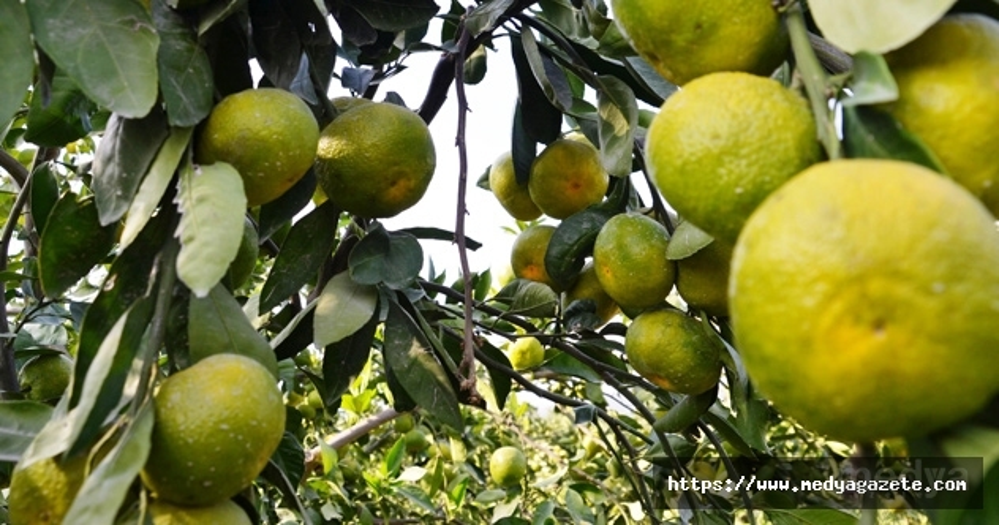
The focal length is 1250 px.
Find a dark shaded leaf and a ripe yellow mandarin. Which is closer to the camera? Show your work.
Dark shaded leaf: pixel (119, 293), depth ~ 55.8 cm
Ripe yellow mandarin: pixel (729, 147), depth ~ 43.7 cm
Compare the depths: 43.7 < 55.8
Answer: ripe yellow mandarin
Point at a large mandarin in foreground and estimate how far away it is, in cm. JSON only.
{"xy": [212, 430], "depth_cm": 48.0}
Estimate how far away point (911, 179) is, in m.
0.38
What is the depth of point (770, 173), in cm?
43.2
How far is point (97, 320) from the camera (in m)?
0.55
